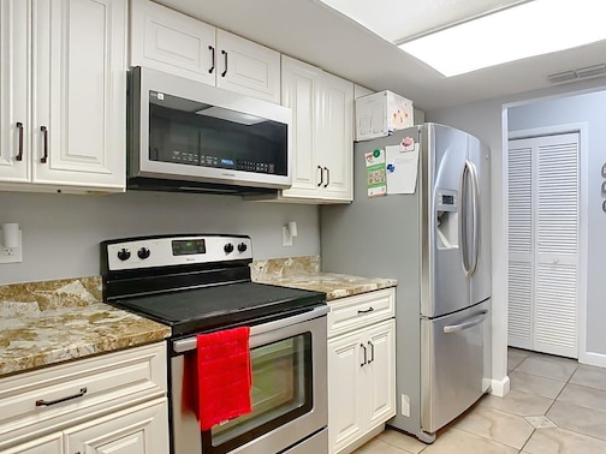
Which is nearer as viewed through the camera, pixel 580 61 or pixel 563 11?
pixel 563 11

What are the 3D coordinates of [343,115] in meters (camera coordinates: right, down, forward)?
(0.25, -0.69, 2.51)

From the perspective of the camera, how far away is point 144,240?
1.86m

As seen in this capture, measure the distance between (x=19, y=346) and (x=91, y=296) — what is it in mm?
597

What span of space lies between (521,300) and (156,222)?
3.44 meters

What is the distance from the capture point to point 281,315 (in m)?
1.68

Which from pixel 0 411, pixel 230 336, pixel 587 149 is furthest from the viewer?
pixel 587 149

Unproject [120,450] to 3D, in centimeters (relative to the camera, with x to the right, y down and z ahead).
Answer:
(-55, 68, 125)

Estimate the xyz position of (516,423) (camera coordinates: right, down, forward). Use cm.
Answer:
(133, 122, 244)

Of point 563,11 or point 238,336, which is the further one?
point 563,11

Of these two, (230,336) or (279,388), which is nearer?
(230,336)

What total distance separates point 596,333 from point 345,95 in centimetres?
298

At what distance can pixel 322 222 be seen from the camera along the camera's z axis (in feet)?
9.06

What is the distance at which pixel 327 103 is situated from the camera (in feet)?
7.90

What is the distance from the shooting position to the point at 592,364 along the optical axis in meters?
3.38

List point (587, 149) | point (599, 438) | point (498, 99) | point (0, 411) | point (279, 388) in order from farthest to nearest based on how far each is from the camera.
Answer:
point (587, 149)
point (498, 99)
point (599, 438)
point (279, 388)
point (0, 411)

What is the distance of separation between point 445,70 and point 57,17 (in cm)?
200

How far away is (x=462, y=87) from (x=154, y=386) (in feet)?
8.21

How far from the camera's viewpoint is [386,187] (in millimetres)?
2384

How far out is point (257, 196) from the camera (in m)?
2.21

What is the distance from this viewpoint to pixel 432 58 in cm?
230

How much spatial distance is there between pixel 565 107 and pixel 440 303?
2492 millimetres

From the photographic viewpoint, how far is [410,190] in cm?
226
